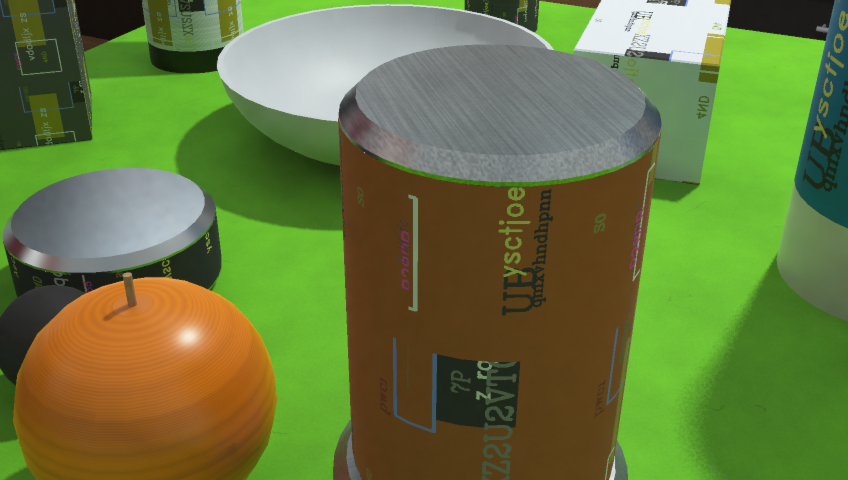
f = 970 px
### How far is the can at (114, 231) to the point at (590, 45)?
My estimate is 249 millimeters.

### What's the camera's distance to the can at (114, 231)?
The camera is 384 millimeters from the can at (114, 231).

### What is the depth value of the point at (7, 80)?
About 510 millimeters from the camera.

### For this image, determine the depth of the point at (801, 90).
That's 611 millimeters.

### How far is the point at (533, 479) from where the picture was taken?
About 235 millimeters from the camera.

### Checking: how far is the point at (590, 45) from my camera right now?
It's 487 millimeters away.

